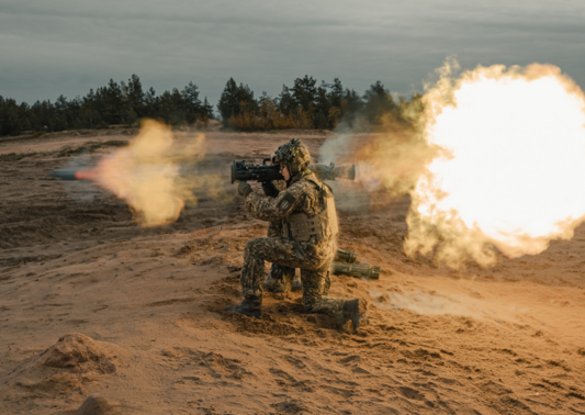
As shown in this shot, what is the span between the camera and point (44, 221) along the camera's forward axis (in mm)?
11450

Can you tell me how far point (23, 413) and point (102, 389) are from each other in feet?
1.67

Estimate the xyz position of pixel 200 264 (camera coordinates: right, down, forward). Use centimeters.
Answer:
(-145, 89, 726)

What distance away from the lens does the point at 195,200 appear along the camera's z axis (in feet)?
47.8

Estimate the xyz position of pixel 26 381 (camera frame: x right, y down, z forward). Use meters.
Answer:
(-2.01, 1.32, 3.54)

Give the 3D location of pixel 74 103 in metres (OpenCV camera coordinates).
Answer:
(-27.70, -13.18, 58.91)

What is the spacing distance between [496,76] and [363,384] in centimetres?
645

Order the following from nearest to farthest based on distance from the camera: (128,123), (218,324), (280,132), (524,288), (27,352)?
(27,352)
(218,324)
(524,288)
(280,132)
(128,123)

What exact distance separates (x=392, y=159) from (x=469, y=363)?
41.6 feet

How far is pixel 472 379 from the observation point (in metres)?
4.07

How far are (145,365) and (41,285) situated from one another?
12.5ft

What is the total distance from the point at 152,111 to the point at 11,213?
31766 millimetres

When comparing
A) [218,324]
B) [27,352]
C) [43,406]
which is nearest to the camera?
[43,406]

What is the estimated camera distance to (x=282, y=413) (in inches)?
131

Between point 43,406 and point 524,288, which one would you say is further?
point 524,288

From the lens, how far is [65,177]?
17196 millimetres

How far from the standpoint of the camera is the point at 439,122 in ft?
28.9

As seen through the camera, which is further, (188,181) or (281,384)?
(188,181)

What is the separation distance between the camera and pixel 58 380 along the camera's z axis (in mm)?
3524

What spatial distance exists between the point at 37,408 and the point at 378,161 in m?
14.6

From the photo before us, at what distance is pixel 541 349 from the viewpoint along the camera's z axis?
16.0 feet

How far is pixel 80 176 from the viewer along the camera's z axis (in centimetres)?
1761
